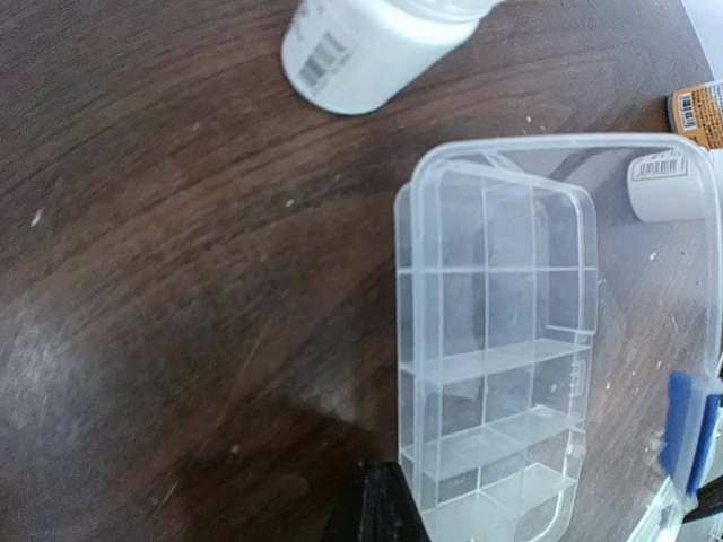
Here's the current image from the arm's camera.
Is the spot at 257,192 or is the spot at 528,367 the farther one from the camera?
The spot at 528,367.
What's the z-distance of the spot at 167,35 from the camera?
About 71 mm.
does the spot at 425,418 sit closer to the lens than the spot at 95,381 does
No.
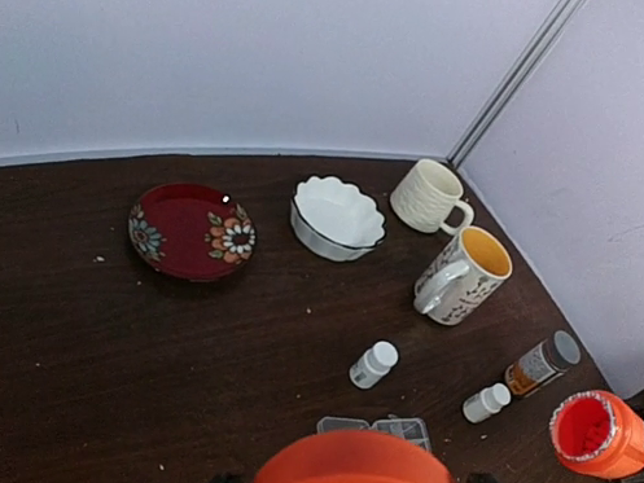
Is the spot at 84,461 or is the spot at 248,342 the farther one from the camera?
The spot at 248,342.
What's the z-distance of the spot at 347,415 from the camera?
About 442 mm.
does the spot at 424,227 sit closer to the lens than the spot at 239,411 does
No.
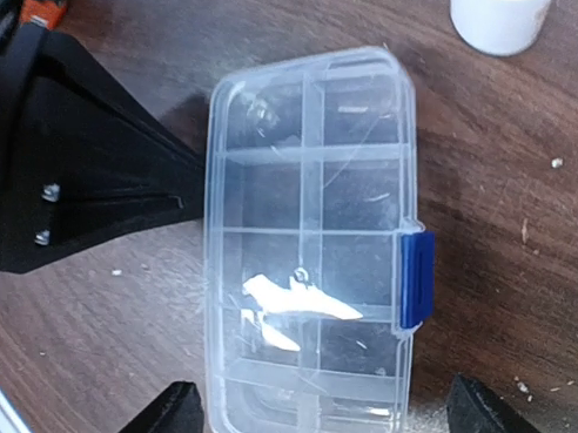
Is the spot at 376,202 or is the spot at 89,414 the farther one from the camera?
The spot at 89,414.
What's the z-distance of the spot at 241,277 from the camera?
About 131 mm.
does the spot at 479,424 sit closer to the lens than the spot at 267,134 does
Yes.
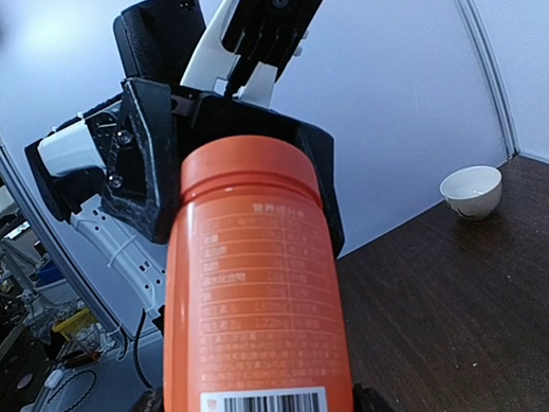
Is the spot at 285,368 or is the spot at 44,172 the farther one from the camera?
The spot at 44,172.
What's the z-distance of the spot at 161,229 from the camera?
About 106 mm.
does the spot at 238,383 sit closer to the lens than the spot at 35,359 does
Yes.
